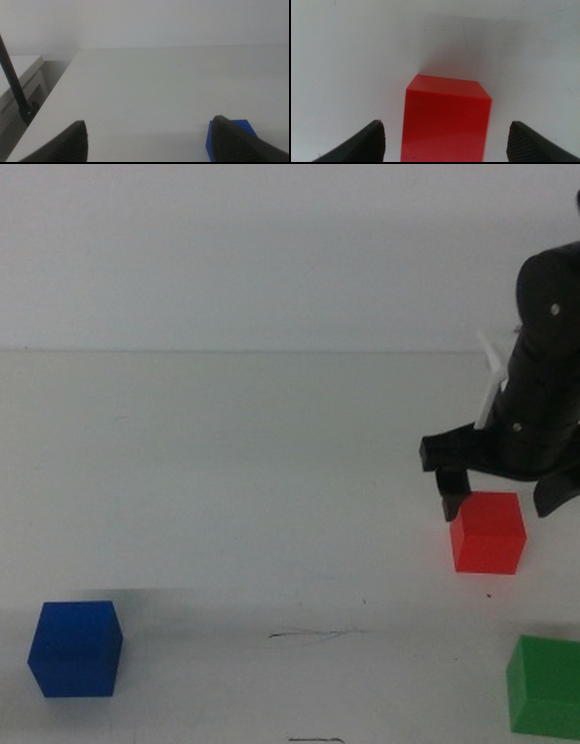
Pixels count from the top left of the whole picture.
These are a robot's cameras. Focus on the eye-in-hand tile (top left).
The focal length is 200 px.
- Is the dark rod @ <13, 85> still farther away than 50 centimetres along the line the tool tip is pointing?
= No.
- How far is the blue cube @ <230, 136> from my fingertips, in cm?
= 4.3
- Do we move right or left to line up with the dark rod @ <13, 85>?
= left
